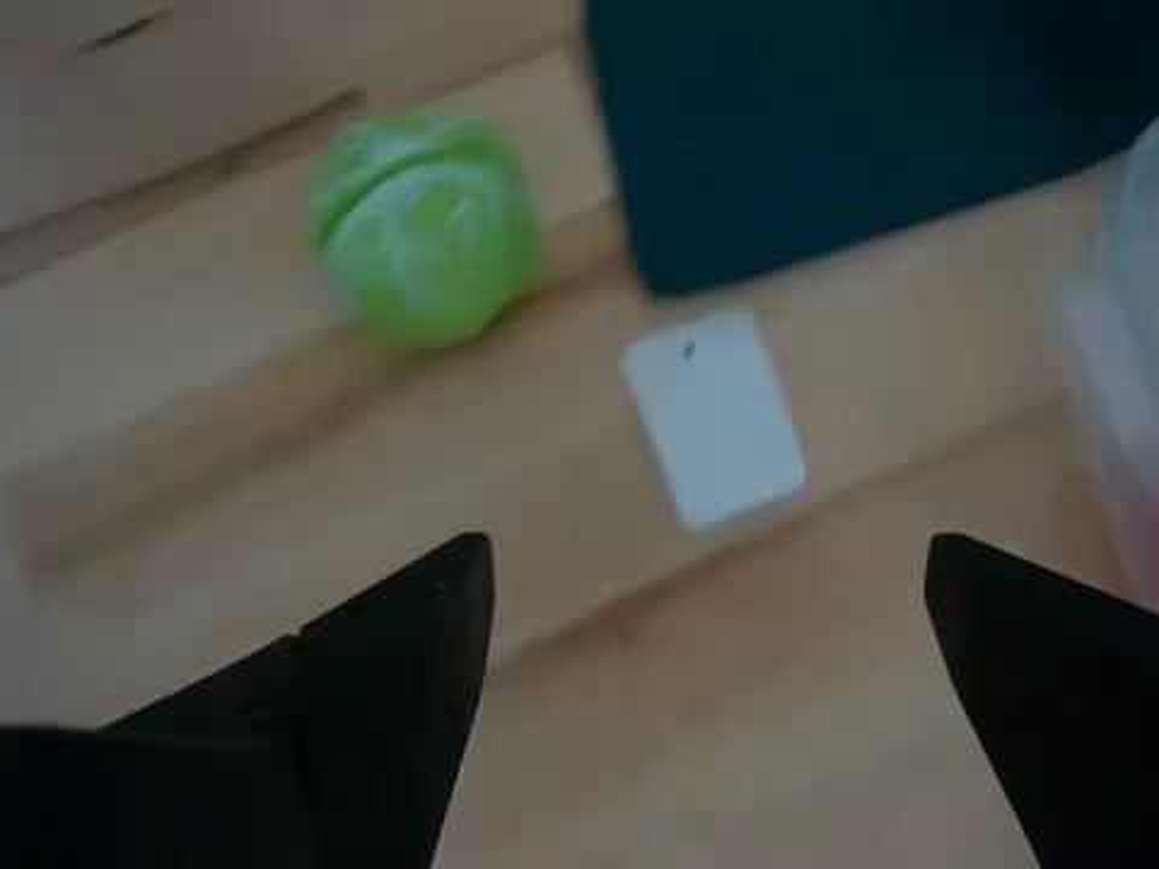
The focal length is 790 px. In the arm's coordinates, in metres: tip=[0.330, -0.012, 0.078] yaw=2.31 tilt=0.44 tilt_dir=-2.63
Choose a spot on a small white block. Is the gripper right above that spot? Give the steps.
Small white block: pixel (715, 418)
Where the gripper would land: (648, 547)
Offset right in the picture ≈ 0.016 m
Offset up in the picture ≈ 0.033 m
Picture right, in the arm's axes = (cos(yaw), sin(yaw)) = (cos(2.31), sin(2.31)) = (-0.674, 0.739)
Picture up, in the arm's axes = (-sin(yaw), cos(yaw)) = (-0.739, -0.674)
Move = offset right × picture right + offset up × picture up = 0.016 × (-0.674, 0.739) + 0.033 × (-0.739, -0.674) = (-0.035, -0.010) m
Goal = tip + move = (0.330, -0.012) + (-0.035, -0.010) = (0.295, -0.022) m
Distance to move = √((-0.035)² + (-0.010)²) = 0.036 m
Lined up (within 0.02 m)? 0.036 ≥ 0.02, so no
